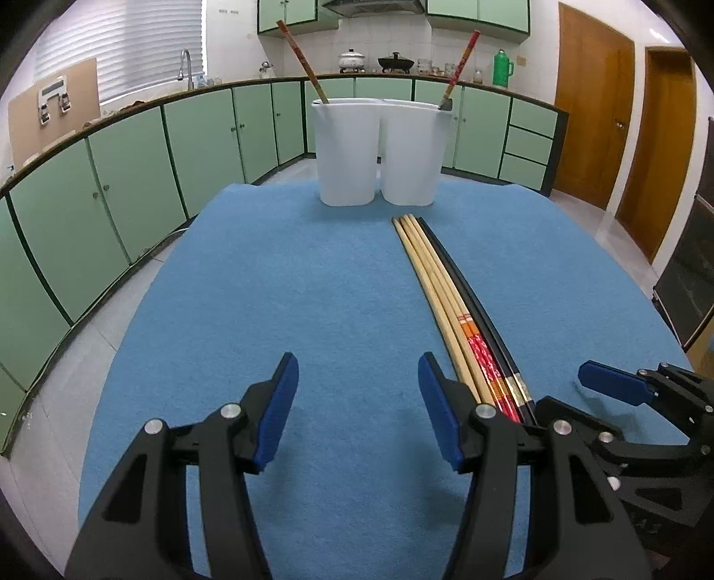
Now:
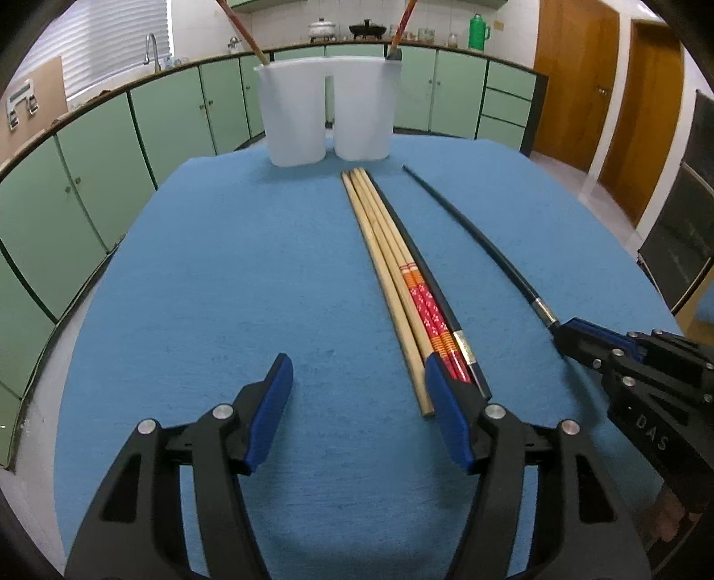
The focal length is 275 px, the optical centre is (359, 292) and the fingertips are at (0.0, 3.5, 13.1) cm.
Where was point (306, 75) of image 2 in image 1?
[363, 117]
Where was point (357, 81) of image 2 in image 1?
[411, 128]
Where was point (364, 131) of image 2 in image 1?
[414, 177]
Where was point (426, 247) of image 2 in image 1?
[478, 298]
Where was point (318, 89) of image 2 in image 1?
[373, 132]
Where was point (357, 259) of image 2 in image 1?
[415, 307]
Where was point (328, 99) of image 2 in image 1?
[380, 142]
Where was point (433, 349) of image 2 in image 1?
[489, 393]
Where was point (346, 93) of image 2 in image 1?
[399, 138]
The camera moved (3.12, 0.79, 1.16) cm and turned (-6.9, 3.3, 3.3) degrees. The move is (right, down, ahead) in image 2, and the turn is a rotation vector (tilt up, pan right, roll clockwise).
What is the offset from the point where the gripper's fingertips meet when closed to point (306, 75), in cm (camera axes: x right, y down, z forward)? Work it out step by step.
In image 1: (363, 117)
Lens distortion: too large to triangulate
Depth by eye ≈ 19.4 cm
Right of the camera ≈ -4.9 cm
Down from the camera ≈ -20.3 cm
Offset = (right, down, depth) - fingertips = (-4.9, -20.3, 19.4) - (0.0, 3.5, 13.1) = (-4.9, -23.8, 6.3) cm
Is that point where the fingertips would close? no
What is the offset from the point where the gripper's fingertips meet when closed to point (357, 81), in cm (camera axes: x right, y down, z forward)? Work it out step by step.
In image 1: (411, 128)
Lens distortion: too large to triangulate
Depth by eye ≈ 21.0 cm
Right of the camera ≈ -0.2 cm
Down from the camera ≈ -20.6 cm
Offset = (right, down, depth) - fingertips = (-0.2, -20.6, 21.0) - (0.0, 3.5, 13.1) = (-0.2, -24.1, 7.9) cm
Is that point where the fingertips would close? no
